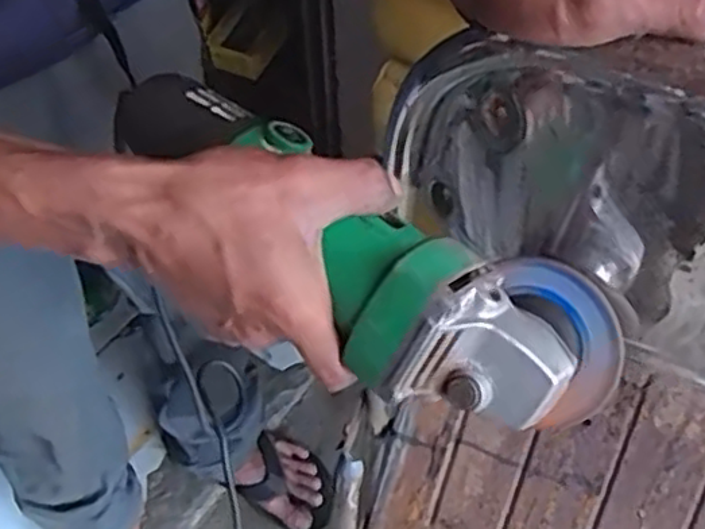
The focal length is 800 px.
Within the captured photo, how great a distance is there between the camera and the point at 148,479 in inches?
44.98

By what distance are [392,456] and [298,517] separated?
1.483 ft

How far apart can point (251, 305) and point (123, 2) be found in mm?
313

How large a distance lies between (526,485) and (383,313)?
40.5 cm

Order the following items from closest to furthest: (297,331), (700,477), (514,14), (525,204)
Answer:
(514,14) → (297,331) → (525,204) → (700,477)

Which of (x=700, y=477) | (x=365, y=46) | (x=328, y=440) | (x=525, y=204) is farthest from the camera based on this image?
(x=328, y=440)

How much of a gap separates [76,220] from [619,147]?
0.769 feet

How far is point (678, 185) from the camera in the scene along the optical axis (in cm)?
33.0

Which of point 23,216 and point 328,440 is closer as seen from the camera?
point 23,216

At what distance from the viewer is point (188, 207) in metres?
0.332

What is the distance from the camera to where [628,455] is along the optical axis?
66.2cm

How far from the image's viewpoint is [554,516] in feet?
2.244

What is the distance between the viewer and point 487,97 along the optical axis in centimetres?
38.3

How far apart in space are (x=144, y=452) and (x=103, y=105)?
0.706 metres

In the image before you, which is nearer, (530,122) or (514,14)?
(514,14)

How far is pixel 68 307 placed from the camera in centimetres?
76.0

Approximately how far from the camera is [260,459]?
112.5 centimetres

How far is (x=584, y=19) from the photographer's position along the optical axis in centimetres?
29.3

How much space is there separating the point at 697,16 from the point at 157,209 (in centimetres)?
22.1

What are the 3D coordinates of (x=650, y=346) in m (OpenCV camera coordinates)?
(0.143, 0.039, 0.385)

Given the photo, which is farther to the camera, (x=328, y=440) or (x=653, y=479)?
(x=328, y=440)

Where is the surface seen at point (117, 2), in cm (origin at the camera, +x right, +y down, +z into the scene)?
(-16.3, -18.2, 55.3)

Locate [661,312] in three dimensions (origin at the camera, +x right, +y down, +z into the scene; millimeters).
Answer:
(142, 22, 369)
